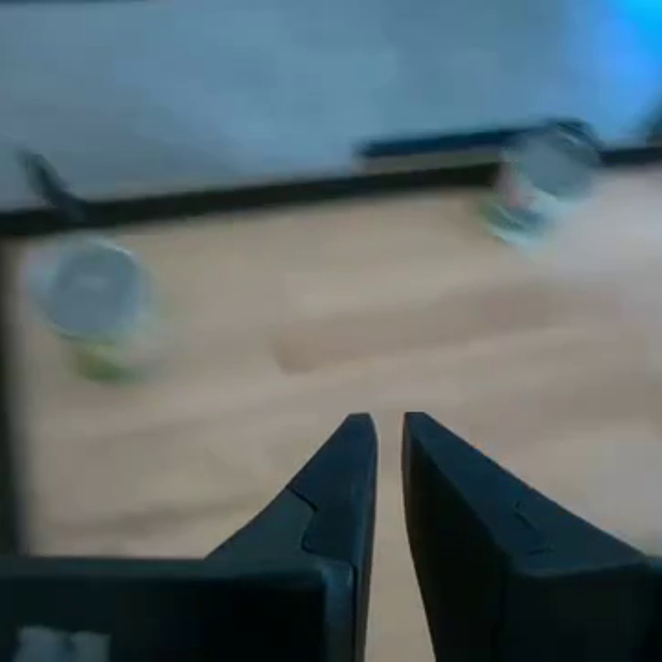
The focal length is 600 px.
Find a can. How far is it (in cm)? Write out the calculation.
Pixel: (91, 285)
Opposite edges: (57, 332), (147, 276)
Apparent size = sqrt((147 - 57)^2 + (332 - 276)^2) = 106 px
Actual size ≈ 6.3 cm
Depth = focal length * actual size / apparent size = 600 * 6.3 / 106 = 35.7 cm
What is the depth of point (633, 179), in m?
0.603
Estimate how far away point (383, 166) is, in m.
0.531
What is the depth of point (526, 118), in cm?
179.1
